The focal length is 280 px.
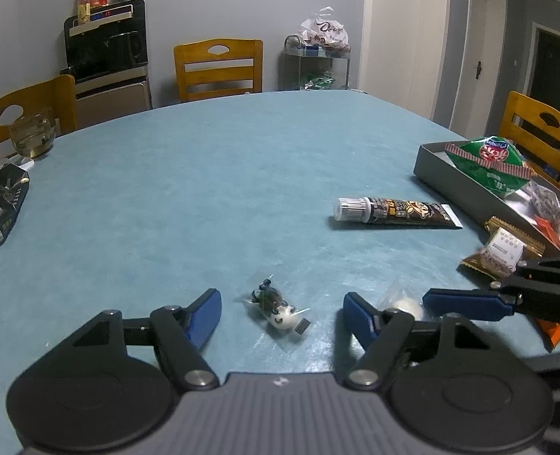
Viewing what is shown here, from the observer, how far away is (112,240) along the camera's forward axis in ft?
0.687

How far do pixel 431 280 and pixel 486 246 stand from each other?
0.061 m

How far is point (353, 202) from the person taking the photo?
0.226 m

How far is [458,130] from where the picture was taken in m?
2.663

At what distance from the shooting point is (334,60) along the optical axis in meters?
1.393

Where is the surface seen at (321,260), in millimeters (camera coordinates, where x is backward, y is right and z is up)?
(-198, 30, -24)

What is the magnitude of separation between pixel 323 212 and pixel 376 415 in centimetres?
20.8

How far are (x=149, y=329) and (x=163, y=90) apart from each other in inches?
58.18

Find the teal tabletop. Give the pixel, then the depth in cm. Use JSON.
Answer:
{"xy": [200, 189], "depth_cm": 27.0}

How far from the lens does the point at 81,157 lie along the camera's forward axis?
356mm

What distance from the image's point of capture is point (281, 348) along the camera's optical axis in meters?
0.144

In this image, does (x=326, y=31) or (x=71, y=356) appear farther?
(x=326, y=31)

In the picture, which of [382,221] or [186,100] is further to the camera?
[186,100]

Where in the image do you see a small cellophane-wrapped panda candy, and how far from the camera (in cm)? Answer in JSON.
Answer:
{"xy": [277, 311], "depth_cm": 15.2}

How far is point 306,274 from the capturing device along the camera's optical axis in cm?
18.8

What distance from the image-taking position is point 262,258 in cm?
19.9

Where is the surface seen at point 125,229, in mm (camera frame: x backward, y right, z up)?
(-220, -138, -2)

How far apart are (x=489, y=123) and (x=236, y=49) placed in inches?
123.23

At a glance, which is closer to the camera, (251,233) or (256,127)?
(251,233)
